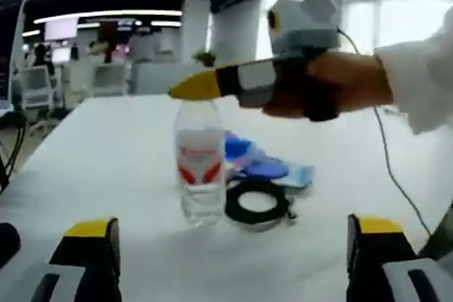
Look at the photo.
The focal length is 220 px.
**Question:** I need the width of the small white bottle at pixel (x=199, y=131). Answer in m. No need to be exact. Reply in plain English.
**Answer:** The small white bottle at pixel (x=199, y=131) has a width of 0.05m.

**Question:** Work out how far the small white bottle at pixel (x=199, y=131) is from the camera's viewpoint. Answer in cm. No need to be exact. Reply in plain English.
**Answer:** Seen from the camera, the small white bottle at pixel (x=199, y=131) lies at a depth of 20cm.

